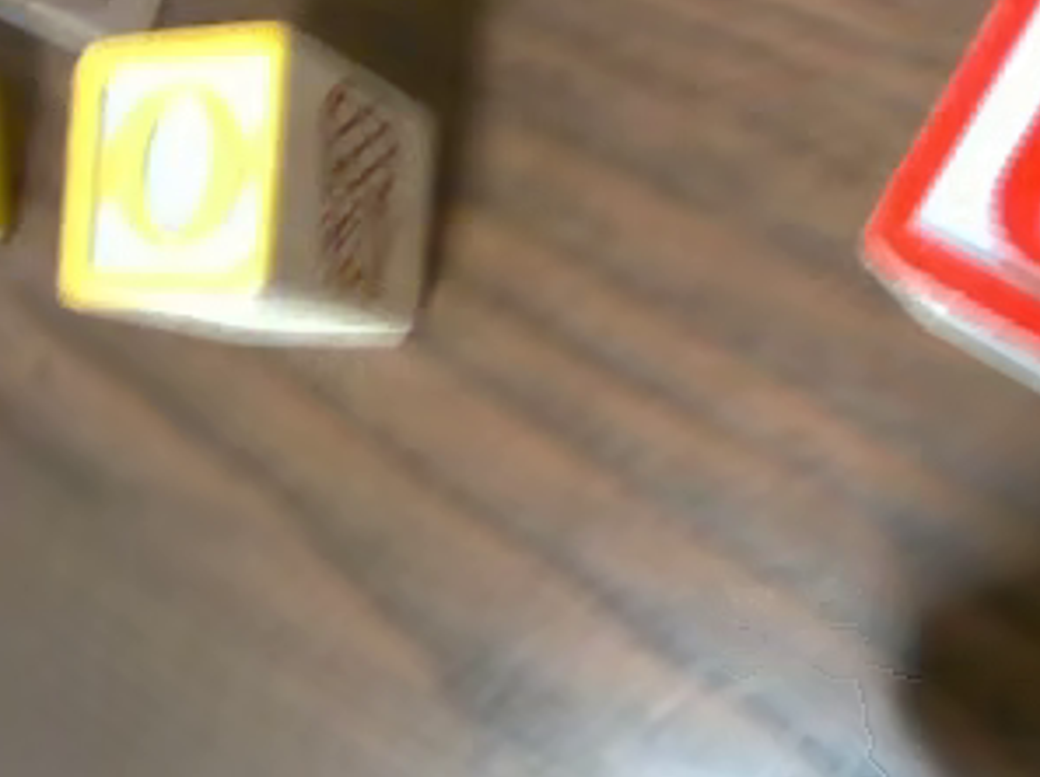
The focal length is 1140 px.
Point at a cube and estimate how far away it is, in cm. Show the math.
Pixel: (250, 152)
Endpoints: (66, 170), (430, 195)
Apparent size = √((430 - 66)² + (195 - 170)²) = 365 px
True size ≈ 4.1 cm
Distance = focal length · true size / apparent size = 1140 · 4.1 / 365 = 12.8 cm
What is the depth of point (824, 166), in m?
0.130
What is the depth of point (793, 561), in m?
0.131
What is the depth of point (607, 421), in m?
0.139
